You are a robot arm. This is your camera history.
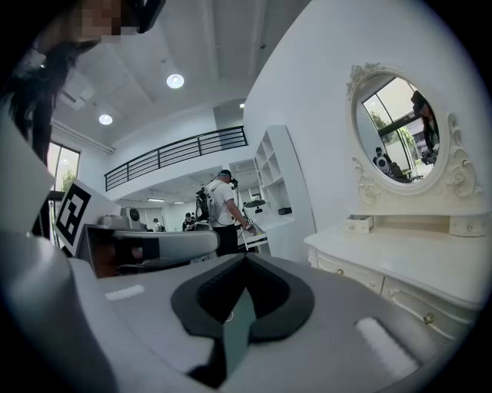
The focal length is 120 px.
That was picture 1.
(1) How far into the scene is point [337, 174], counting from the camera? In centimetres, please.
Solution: 78 centimeters from the camera.
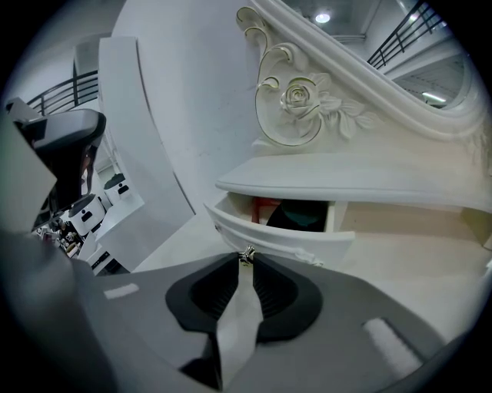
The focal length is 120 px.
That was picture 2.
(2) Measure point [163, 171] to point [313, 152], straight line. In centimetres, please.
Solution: Straight line: 76 centimeters.
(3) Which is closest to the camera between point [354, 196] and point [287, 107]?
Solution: Point [354, 196] is the nearer one.
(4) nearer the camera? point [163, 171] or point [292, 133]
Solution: The nearer one is point [292, 133].
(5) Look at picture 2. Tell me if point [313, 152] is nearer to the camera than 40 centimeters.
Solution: yes
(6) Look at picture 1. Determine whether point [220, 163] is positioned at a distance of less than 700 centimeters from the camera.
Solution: yes
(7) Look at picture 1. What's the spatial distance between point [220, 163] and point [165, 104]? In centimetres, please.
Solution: It's about 293 centimeters.
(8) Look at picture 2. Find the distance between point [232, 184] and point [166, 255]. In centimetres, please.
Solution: 19 centimeters
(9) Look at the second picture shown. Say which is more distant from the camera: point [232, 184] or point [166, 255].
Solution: Point [166, 255], it's more distant.
